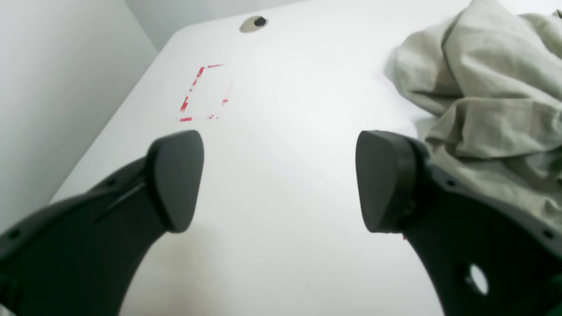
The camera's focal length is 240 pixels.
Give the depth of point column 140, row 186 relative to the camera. ~7.3cm
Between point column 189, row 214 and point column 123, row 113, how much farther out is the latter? ~34.3cm
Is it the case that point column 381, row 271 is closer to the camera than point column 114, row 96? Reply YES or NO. YES
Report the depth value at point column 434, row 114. ~26.4cm
